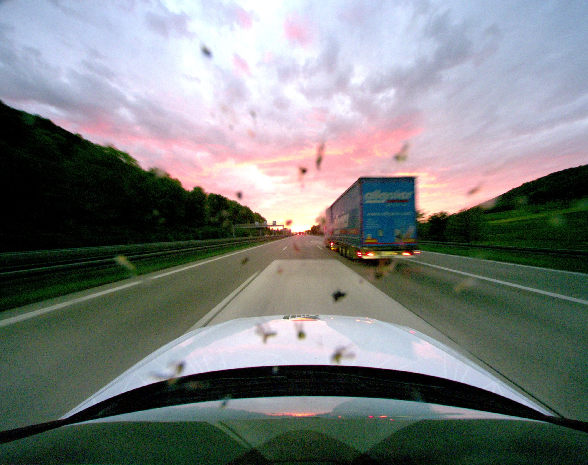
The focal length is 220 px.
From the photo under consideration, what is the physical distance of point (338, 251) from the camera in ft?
58.6

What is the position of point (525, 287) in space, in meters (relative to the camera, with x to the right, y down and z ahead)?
(5.88, 1.43, 5.69)

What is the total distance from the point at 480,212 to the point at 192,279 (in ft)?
215

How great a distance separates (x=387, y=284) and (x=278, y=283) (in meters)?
3.20

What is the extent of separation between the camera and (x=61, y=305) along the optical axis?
4.83m

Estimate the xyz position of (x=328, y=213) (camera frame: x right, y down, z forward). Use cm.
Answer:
(295, -170, 2112)

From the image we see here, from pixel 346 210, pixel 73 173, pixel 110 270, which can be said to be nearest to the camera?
pixel 110 270

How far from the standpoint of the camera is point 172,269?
9833 mm

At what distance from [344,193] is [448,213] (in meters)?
71.1

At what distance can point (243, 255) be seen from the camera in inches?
606

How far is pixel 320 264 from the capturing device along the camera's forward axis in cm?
1076

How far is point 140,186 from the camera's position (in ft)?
171

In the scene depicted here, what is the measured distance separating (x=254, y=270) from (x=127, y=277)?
14.9 feet

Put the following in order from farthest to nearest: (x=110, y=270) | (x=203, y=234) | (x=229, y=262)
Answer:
(x=203, y=234) > (x=229, y=262) > (x=110, y=270)

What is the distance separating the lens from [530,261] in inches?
388

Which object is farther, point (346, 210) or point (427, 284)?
point (346, 210)

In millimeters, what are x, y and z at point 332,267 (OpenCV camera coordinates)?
(1540, 1563, 9735)

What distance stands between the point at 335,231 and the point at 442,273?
9752mm

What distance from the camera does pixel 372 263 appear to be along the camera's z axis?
416 inches

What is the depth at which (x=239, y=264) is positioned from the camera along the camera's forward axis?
10970mm

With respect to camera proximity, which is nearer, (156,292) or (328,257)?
(156,292)

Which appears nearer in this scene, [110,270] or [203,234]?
[110,270]

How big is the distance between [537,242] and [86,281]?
107082 mm
